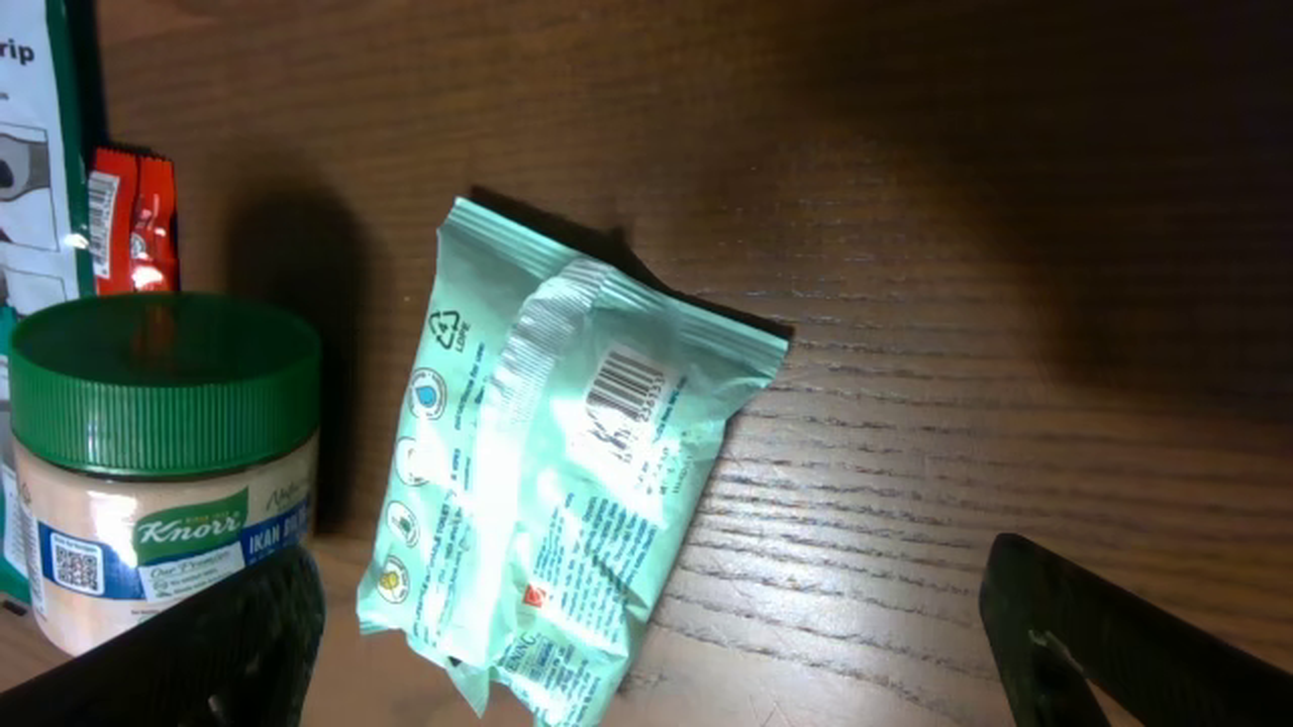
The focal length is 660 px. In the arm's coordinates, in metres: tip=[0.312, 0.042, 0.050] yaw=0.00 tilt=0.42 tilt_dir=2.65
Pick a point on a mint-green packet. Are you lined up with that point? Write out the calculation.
Mint-green packet: pixel (580, 382)
Where the gripper would land: (742, 452)
Gap right in the image ≈ -0.032 m
Gap up in the image ≈ 0.018 m
Image right, in the arm's axes = (cos(yaw), sin(yaw)) = (cos(0.00), sin(0.00)) = (1.000, 0.000)
Image up, in the arm's axes = (-sin(yaw), cos(yaw)) = (0.000, 1.000)
Move = gap right × image right + gap up × image up = -0.032 × (1.000, 0.000) + 0.018 × (0.000, 1.000) = (-0.032, 0.018) m
Goal = tip + move = (0.312, 0.042) + (-0.032, 0.018) = (0.280, 0.060) m
Length of the move = √((-0.032)² + 0.018²) = 0.037 m
Lined up (within 0.02 m)? 0.037 ≥ 0.02, so no
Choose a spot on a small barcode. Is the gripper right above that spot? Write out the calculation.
Small barcode: pixel (627, 390)
Where the gripper would land: (742, 452)
Gap right in the image ≈ -0.022 m
Gap up in the image ≈ 0.017 m
Image right, in the arm's axes = (cos(yaw), sin(yaw)) = (cos(0.00), sin(0.00)) = (1.000, 0.000)
Image up, in the arm's axes = (-sin(yaw), cos(yaw)) = (0.000, 1.000)
Move = gap right × image right + gap up × image up = -0.022 × (1.000, 0.000) + 0.017 × (0.000, 1.000) = (-0.022, 0.017) m
Goal = tip + move = (0.312, 0.042) + (-0.022, 0.017) = (0.290, 0.059) m
Length of the move = √((-0.022)² + 0.017²) = 0.028 m
Lined up (within 0.02 m)? 0.028 ≥ 0.02, so no
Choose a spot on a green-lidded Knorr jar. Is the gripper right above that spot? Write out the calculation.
Green-lidded Knorr jar: pixel (164, 382)
Where the gripper would land: (742, 452)
Gap right in the image ≈ -0.120 m
Gap up in the image ≈ 0.016 m
Image right, in the arm's axes = (cos(yaw), sin(yaw)) = (cos(0.00), sin(0.00)) = (1.000, 0.000)
Image up, in the arm's axes = (-sin(yaw), cos(yaw)) = (0.000, 1.000)
Move = gap right × image right + gap up × image up = -0.120 × (1.000, 0.000) + 0.016 × (0.000, 1.000) = (-0.120, 0.016) m
Goal = tip + move = (0.312, 0.042) + (-0.120, 0.016) = (0.192, 0.058) m
Length of the move = √((-0.120)² + 0.016²) = 0.121 m
Lined up (within 0.02 m)? 0.121 ≥ 0.02, so no
